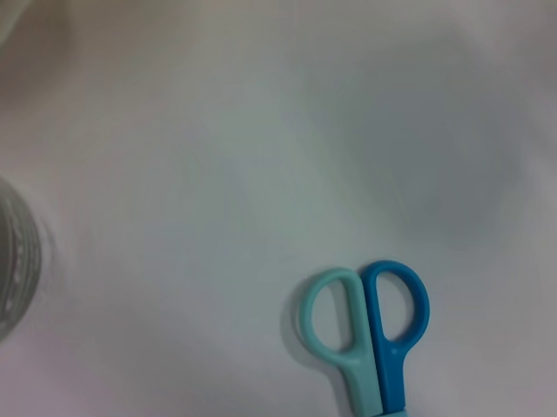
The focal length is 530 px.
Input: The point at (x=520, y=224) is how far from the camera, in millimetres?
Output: About 226 millimetres
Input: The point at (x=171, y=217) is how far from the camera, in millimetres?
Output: About 190 millimetres
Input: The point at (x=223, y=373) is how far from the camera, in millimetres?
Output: About 188 millimetres
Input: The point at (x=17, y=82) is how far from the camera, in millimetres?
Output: About 183 millimetres
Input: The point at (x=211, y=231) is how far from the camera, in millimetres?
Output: About 193 millimetres
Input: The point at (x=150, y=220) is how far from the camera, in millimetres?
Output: About 188 millimetres
